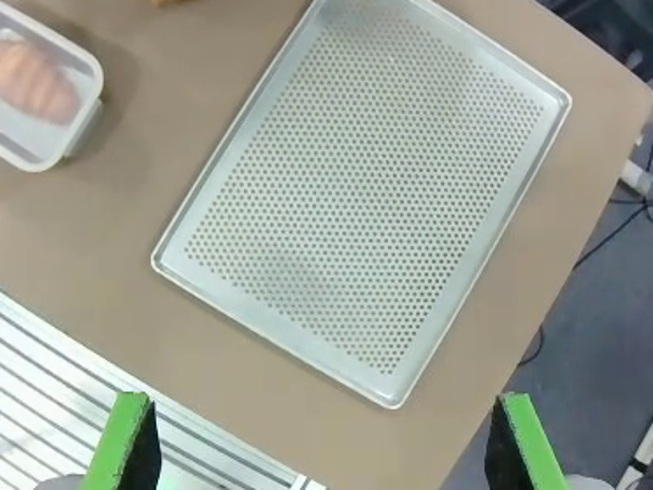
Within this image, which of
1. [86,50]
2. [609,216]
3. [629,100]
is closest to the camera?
[86,50]

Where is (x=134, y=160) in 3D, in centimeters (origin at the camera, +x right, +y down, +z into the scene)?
(-20.4, -8.9, 64.8)

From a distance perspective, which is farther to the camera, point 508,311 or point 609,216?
point 609,216

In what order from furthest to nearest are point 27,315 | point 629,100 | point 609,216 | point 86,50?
1. point 609,216
2. point 27,315
3. point 629,100
4. point 86,50

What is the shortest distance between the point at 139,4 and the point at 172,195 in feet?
0.719

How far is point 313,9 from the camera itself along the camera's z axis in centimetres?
65.6

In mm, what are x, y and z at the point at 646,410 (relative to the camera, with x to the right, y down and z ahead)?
(932, 482, 1644)

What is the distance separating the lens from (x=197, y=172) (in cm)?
65.4

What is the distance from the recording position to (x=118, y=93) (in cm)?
64.6

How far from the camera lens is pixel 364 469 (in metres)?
0.668

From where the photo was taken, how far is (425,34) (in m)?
0.672

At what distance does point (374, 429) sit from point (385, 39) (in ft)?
1.394

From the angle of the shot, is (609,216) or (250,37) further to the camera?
(609,216)

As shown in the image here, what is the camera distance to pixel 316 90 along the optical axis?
0.662 meters

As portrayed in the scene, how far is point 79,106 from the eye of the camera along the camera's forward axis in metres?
0.633

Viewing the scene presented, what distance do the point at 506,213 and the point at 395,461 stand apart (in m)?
0.298

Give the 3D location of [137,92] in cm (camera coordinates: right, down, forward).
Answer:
(-20.3, -16.4, 64.8)

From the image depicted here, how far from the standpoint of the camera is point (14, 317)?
0.765 metres

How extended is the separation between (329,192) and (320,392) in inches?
8.36

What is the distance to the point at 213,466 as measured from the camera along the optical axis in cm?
78.7

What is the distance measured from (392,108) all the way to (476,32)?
0.131m

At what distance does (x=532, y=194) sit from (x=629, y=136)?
15.3 centimetres

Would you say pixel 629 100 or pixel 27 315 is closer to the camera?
pixel 629 100
